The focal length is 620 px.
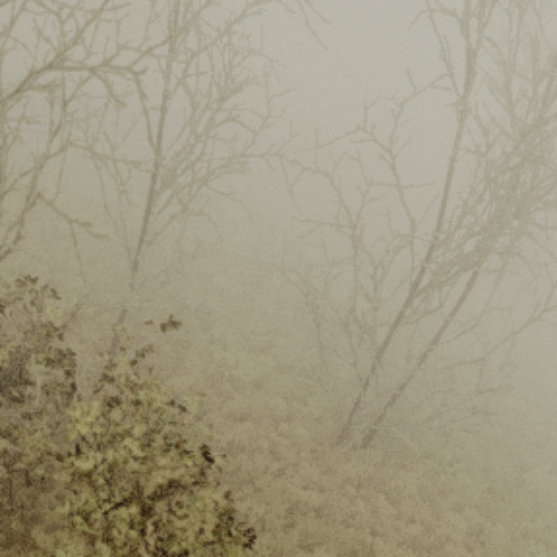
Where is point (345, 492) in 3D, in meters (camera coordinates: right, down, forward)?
(1.25, 3.99, 10.94)

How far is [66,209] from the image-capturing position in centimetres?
1824

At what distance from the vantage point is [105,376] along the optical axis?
243 inches

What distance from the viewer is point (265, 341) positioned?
49.4ft

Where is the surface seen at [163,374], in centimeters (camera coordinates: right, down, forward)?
(-231, 200, 1244)

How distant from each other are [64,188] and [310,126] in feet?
106

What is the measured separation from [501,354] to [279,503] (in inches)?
466

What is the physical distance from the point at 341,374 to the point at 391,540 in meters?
5.57

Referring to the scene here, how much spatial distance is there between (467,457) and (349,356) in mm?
4144

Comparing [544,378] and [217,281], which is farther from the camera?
[544,378]

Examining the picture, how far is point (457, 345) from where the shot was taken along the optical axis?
1891cm

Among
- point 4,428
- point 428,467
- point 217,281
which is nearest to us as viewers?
point 4,428

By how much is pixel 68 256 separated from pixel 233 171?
23.0ft

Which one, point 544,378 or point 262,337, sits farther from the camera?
point 544,378

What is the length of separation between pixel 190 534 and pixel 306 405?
877cm

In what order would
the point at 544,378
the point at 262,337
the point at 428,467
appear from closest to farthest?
the point at 428,467 → the point at 262,337 → the point at 544,378

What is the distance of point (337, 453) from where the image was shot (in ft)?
37.2

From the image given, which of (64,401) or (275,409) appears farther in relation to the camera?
(275,409)

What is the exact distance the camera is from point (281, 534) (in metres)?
8.87

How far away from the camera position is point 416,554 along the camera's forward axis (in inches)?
378
